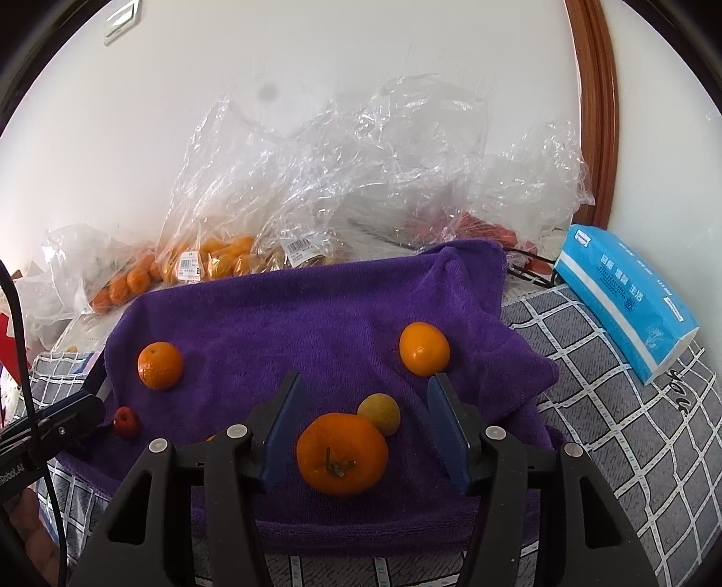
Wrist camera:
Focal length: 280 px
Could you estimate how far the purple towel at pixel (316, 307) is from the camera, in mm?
238
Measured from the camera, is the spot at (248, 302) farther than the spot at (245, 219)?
no
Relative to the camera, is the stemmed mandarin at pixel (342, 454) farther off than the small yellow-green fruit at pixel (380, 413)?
no
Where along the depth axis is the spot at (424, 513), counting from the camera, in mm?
106
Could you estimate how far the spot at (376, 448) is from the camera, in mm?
109
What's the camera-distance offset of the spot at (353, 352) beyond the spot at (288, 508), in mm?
82
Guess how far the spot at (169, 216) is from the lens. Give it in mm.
286
